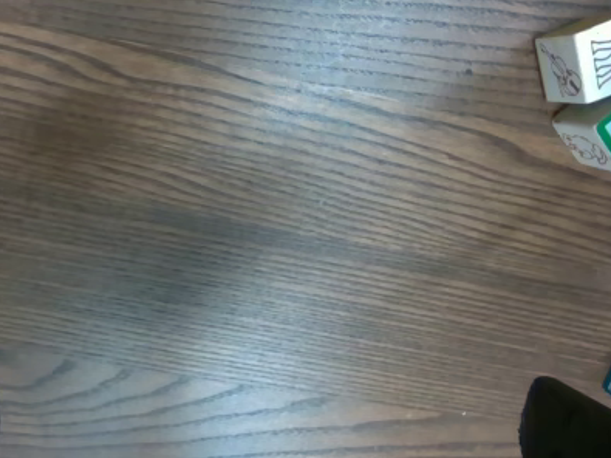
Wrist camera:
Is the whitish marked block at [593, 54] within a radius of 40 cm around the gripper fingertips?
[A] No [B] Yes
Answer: [B] Yes
